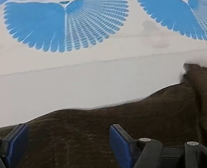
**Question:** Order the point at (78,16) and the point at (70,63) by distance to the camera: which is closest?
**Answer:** the point at (70,63)

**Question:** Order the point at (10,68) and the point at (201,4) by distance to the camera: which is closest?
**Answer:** the point at (10,68)

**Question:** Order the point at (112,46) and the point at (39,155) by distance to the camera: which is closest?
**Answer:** the point at (39,155)

